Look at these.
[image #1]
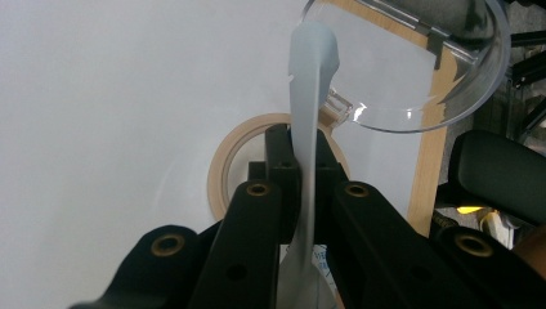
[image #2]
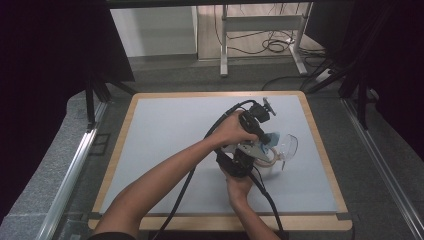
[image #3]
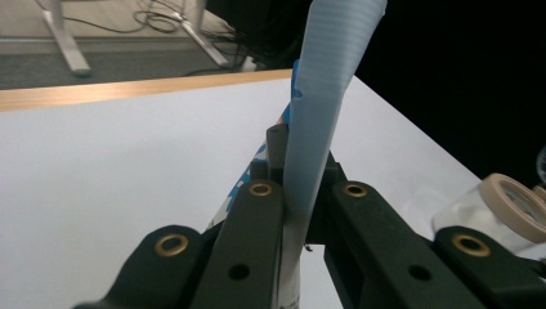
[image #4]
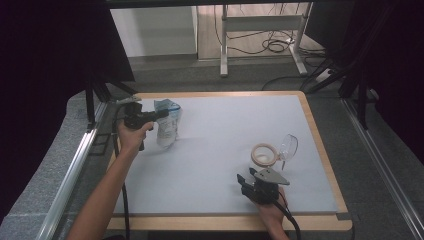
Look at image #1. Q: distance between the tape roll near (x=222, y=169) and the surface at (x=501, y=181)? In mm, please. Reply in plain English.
The tape roll near (x=222, y=169) and the surface at (x=501, y=181) sit about 367 mm from each other.

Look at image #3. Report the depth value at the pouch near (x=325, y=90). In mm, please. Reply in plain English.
Judging by eye, the pouch near (x=325, y=90) is 66 mm from the camera.

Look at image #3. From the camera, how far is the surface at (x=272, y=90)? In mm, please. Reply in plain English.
Looking through the camera, the surface at (x=272, y=90) is about 449 mm away.

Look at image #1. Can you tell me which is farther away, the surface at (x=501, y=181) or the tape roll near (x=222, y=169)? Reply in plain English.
Of the surface at (x=501, y=181) and the tape roll near (x=222, y=169), the one sitting further away is the surface at (x=501, y=181).

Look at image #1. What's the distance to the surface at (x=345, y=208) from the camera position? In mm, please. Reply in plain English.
The picture puts the surface at (x=345, y=208) at a depth of 71 mm.

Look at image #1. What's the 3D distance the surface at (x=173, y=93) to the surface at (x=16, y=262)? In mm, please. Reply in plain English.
The vector from the surface at (x=173, y=93) to the surface at (x=16, y=262) has a length of 167 mm.

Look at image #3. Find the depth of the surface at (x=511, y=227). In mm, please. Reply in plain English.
In camera coordinates, the surface at (x=511, y=227) has a depth of 285 mm.

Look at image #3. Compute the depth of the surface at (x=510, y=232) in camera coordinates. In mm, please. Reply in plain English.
The scene depth at the surface at (x=510, y=232) is 289 mm.

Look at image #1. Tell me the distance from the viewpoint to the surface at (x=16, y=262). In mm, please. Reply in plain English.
The z-distance from the camera to the surface at (x=16, y=262) is 195 mm.

